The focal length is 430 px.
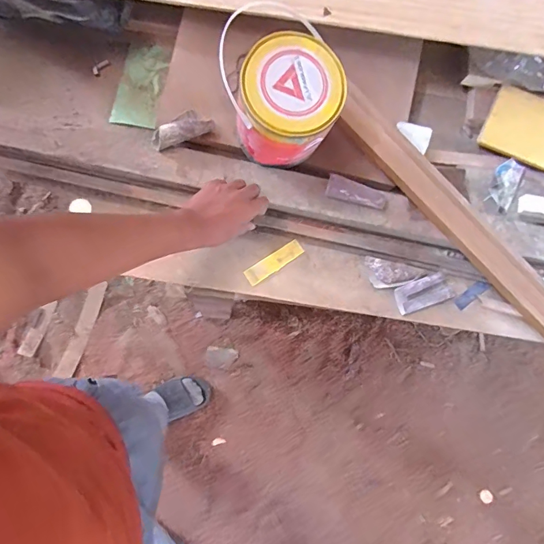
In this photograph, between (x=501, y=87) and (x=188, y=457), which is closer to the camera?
(x=501, y=87)

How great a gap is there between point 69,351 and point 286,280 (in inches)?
36.12

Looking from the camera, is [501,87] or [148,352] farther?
[148,352]

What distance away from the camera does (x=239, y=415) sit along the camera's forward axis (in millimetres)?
1366

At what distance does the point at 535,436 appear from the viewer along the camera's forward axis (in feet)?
4.778

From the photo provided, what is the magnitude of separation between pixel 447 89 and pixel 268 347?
915 mm

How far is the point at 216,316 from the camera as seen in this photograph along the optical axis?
1.378 m

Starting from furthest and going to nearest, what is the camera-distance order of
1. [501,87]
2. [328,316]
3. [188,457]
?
[328,316] → [188,457] → [501,87]

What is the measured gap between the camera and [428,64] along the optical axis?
829 millimetres

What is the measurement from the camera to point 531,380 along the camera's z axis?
148.2cm

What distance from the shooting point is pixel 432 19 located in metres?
0.705

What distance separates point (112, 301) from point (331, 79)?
105.1 centimetres

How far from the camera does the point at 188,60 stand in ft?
2.387

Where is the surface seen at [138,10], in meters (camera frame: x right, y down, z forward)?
(-0.229, -0.449, 0.722)

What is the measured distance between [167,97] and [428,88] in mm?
511

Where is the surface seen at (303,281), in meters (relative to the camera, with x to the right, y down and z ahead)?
(0.054, 0.016, 0.737)

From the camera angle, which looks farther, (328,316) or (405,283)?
(328,316)

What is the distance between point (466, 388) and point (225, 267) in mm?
1143

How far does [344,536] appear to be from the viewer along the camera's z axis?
133.1 centimetres

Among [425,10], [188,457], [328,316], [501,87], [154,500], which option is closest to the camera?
[154,500]

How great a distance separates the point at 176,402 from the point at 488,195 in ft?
3.332

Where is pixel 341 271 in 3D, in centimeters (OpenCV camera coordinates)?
(12.3, -0.1, 75.0)

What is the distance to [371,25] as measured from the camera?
27.95 inches
